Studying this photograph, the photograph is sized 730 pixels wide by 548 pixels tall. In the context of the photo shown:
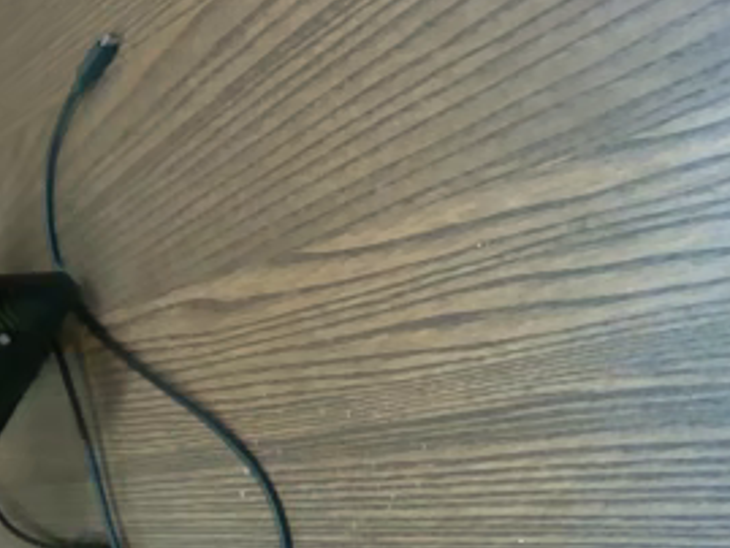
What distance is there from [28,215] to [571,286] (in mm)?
324

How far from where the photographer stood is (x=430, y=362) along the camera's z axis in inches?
12.71

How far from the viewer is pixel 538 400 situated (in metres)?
0.30

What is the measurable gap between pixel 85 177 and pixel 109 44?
0.07 metres

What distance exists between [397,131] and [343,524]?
15.4cm

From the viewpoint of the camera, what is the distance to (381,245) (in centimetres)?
33.5

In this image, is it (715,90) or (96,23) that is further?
(96,23)

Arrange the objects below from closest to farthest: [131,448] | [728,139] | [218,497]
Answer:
1. [728,139]
2. [218,497]
3. [131,448]

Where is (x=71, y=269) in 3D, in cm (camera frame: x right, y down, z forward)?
(-15.8, -0.2, 45.9)

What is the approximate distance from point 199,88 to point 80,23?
0.10m

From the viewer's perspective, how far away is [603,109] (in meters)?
0.28

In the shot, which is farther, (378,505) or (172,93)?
(172,93)

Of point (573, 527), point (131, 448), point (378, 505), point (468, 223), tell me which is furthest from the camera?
point (131, 448)

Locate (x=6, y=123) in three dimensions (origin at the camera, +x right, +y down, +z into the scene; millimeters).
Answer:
(-211, -89, 497)

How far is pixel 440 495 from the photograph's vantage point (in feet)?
1.06

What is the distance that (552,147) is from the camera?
0.961 feet

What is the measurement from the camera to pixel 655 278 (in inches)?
10.80

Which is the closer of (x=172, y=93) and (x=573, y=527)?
(x=573, y=527)

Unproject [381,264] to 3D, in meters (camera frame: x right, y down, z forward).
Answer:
(0.005, -0.004, 0.335)

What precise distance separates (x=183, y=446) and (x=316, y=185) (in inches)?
5.66

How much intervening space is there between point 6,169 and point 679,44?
0.38 m

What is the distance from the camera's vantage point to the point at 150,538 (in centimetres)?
42.3

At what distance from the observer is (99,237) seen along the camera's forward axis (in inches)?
17.41
